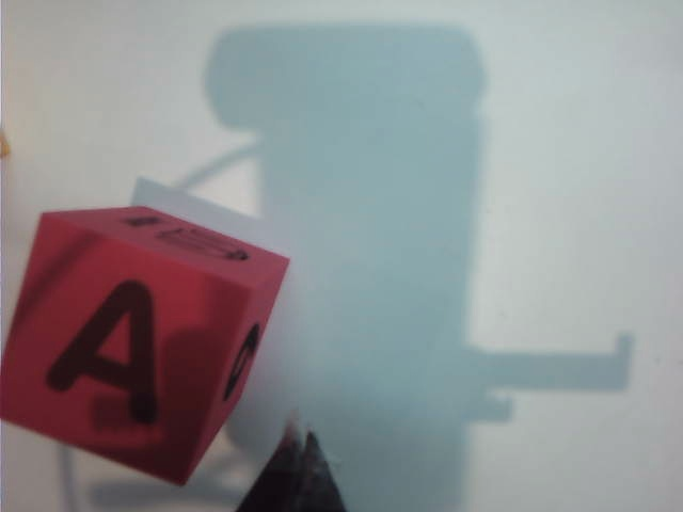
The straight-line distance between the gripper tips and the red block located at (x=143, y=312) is 0.048 m.
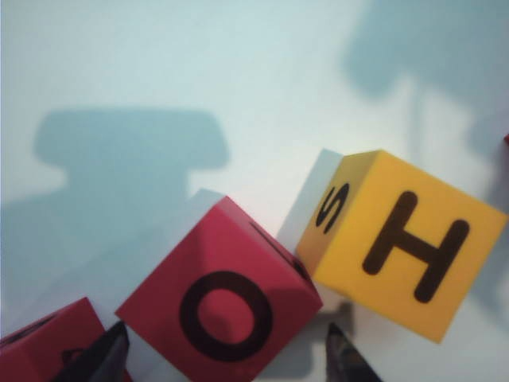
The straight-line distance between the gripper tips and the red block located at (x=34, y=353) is 0.081 m.
